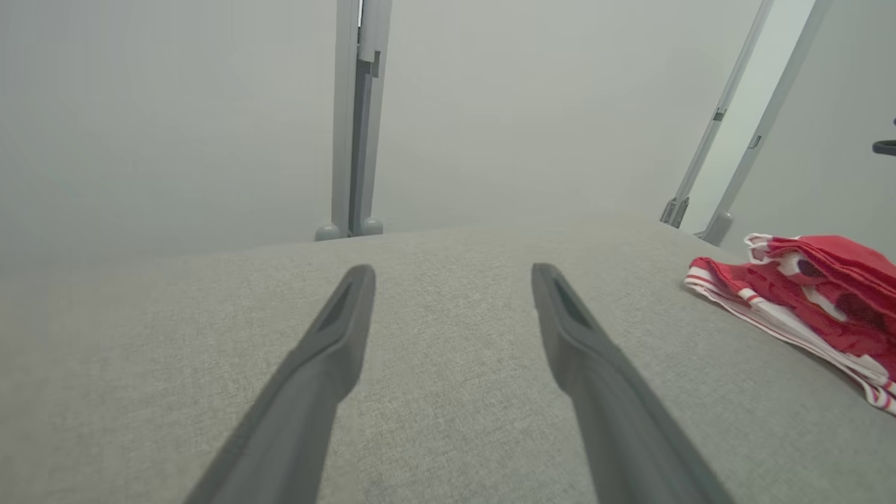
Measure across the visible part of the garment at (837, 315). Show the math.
Physical size ≈ 9.3 cm
Edges: (815, 354), (875, 251)
Size in pixels = √((875 − 815)² + (354 − 251)²) = 119 px
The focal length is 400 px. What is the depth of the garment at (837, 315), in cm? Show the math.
Distance = focal length × physical size / size in pixels = 400 × 9.3 / 119 = 31.3 cm
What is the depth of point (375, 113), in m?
0.607
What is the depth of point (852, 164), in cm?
88.5
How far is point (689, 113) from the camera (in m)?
1.044
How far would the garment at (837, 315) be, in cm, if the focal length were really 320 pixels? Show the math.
Distance = focal length × physical size / size in pixels = 320 × 9.3 / 119 = 25.0 cm
